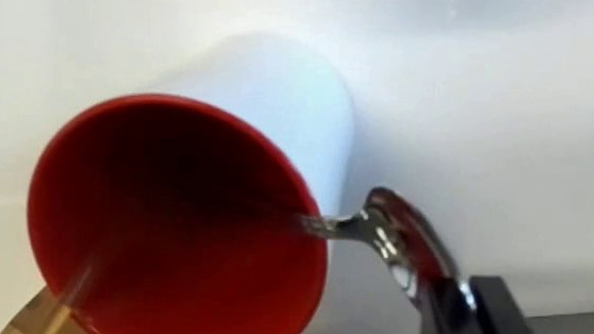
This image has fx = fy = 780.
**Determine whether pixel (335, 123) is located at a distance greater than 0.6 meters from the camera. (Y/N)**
N

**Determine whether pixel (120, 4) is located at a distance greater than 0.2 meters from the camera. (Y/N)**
Y

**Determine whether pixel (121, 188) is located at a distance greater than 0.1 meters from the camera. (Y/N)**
Y

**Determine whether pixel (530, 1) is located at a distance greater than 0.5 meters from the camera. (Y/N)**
N

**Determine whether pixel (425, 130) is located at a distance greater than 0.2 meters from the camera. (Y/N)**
Y

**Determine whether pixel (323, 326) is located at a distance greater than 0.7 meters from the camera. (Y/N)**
N

